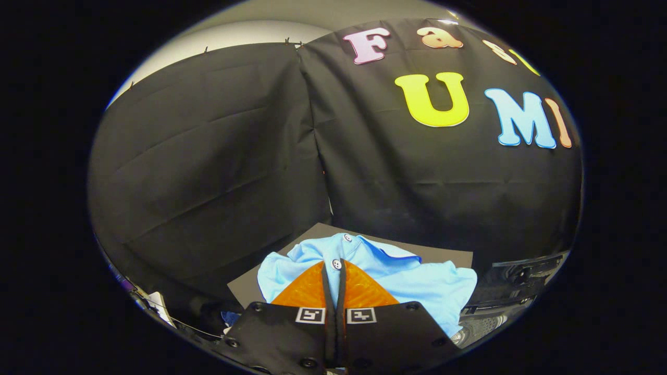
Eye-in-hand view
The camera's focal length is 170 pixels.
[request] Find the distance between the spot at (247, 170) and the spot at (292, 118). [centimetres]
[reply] 36.9 centimetres
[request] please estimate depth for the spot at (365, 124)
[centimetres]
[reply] 76.3 centimetres
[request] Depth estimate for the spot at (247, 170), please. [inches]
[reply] 25.6 inches
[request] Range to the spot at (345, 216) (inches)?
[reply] 39.8 inches
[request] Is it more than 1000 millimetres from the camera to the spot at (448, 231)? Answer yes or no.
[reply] No
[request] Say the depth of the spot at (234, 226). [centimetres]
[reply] 63.1 centimetres
